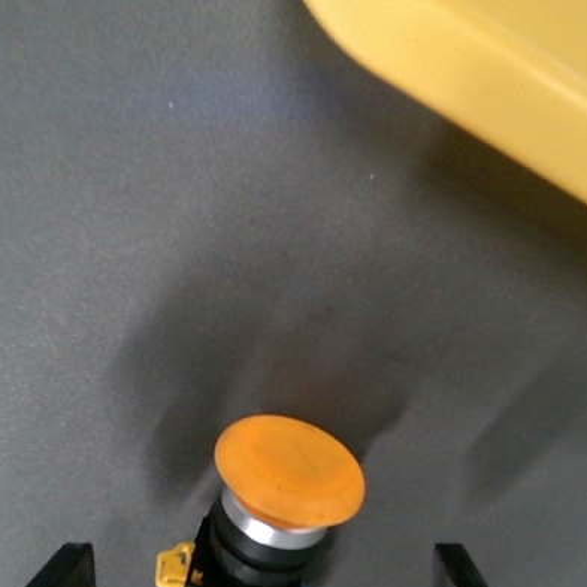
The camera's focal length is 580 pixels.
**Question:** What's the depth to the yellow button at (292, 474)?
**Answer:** about 13.9 cm

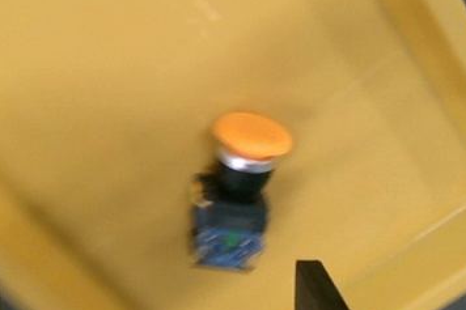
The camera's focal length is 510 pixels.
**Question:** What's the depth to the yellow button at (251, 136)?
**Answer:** about 24.3 cm

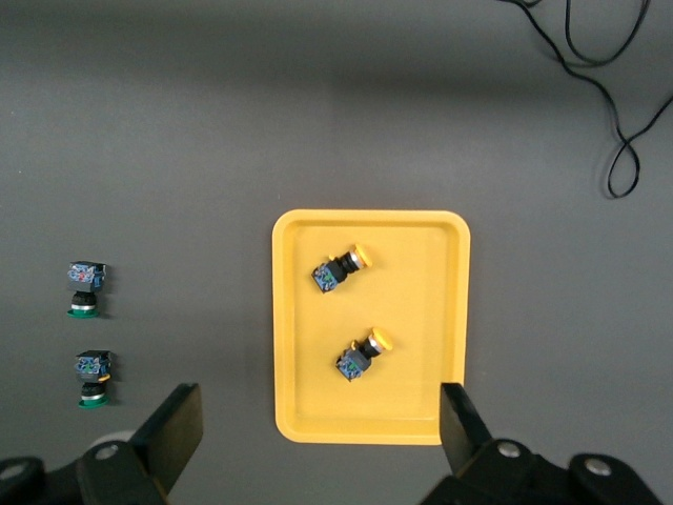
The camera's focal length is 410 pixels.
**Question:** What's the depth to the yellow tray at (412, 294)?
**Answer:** about 58.1 cm

